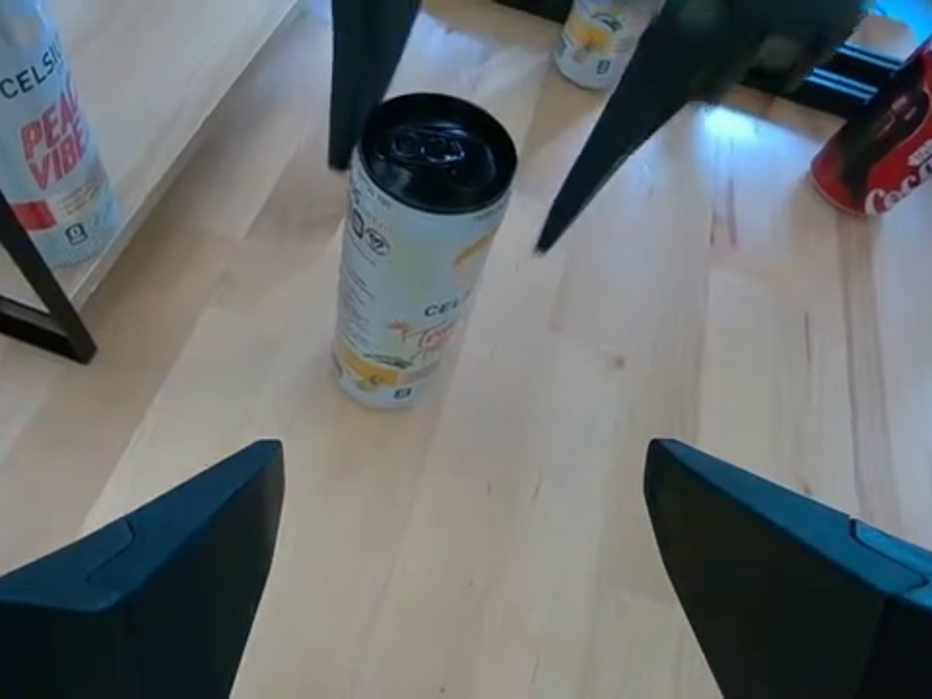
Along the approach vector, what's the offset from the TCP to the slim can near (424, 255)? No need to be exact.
12cm.

